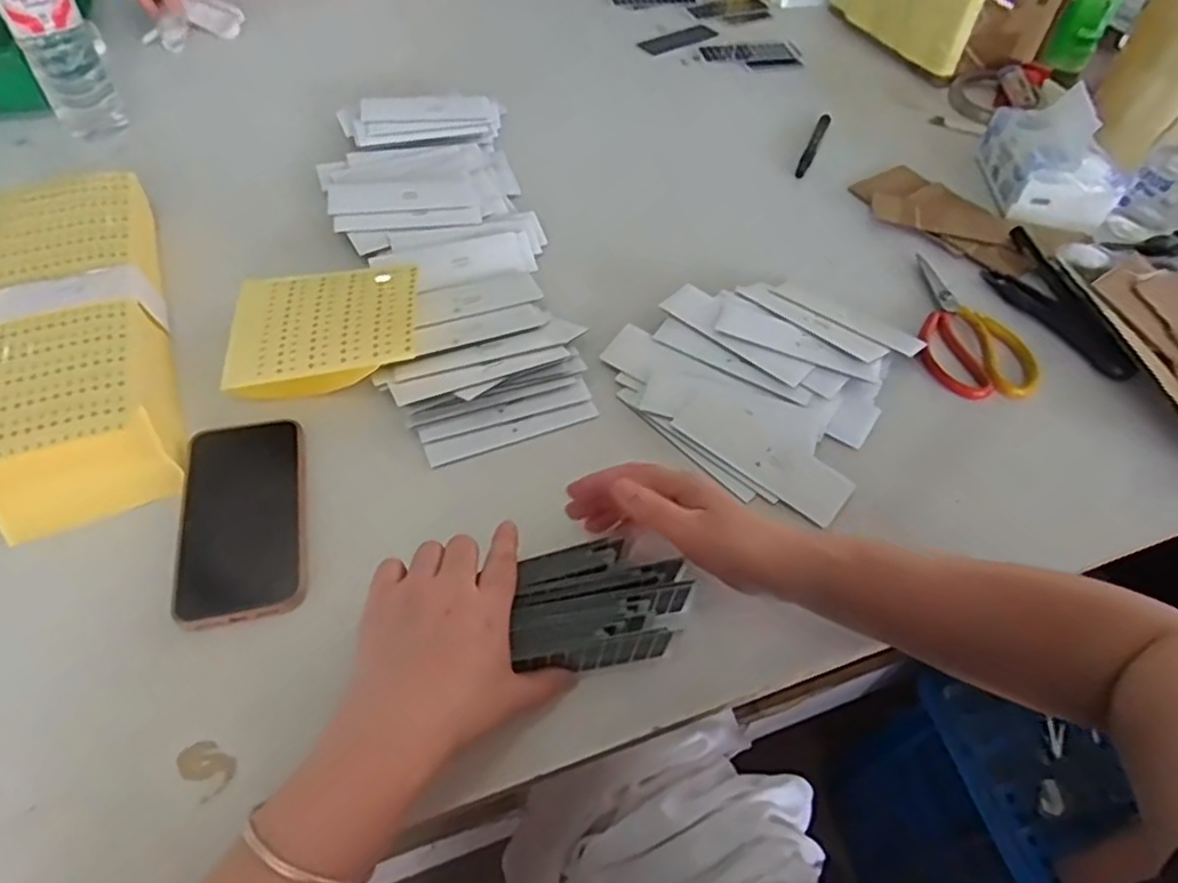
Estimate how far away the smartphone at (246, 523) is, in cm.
49.9
